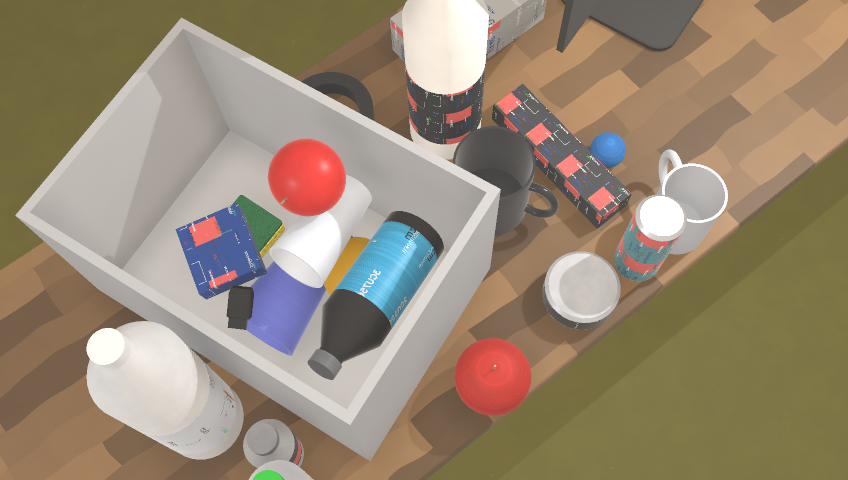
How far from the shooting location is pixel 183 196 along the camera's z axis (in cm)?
109.6

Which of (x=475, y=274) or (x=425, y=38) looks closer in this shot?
(x=425, y=38)

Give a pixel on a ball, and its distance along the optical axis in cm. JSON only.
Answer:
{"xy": [608, 149], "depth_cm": 106.4}

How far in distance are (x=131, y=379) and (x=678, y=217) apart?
0.555m

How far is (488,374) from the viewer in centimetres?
93.2

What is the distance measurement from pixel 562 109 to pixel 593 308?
0.275 m

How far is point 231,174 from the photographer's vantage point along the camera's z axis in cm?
110.5

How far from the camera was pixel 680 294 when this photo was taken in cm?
168.5

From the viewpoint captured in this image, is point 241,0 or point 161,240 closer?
point 161,240

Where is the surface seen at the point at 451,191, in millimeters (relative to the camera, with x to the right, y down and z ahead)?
(27, -48, 897)

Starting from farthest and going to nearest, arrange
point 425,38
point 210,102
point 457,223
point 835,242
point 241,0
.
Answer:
1. point 241,0
2. point 835,242
3. point 210,102
4. point 457,223
5. point 425,38

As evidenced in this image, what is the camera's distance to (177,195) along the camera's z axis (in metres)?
1.092

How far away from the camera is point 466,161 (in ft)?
3.470

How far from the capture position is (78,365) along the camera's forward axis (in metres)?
1.023

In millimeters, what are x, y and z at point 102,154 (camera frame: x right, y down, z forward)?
(-325, -87, 911)

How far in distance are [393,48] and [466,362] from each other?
44.2cm

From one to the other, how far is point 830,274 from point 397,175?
110.0 cm

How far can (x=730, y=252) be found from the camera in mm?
1714
